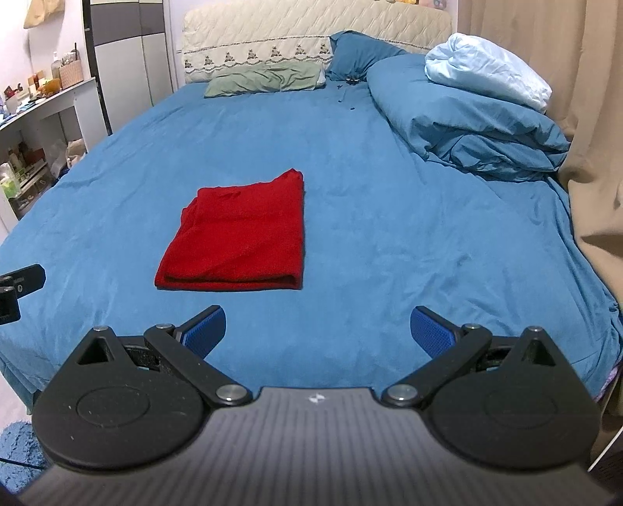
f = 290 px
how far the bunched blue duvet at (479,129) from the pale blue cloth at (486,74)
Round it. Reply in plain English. The pale blue cloth at (486,74) lies at a distance from the bunched blue duvet at (479,129) of about 0.16 metres.
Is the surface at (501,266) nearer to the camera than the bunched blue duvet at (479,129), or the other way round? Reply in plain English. Comparing the bunched blue duvet at (479,129) with the surface at (501,266), the nearer to the camera is the surface at (501,266).
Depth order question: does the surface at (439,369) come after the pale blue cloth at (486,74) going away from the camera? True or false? False
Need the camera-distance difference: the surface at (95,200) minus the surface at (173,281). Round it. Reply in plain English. Subtracting the depth of the surface at (173,281) from that of the surface at (95,200) gives 0.21 metres.
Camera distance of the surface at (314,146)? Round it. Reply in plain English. The distance from the camera to the surface at (314,146) is 0.80 metres.
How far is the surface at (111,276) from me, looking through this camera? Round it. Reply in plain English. The estimated depth of the surface at (111,276) from the camera is 0.40 metres.
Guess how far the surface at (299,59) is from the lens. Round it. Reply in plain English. The picture puts the surface at (299,59) at a depth of 1.49 metres.
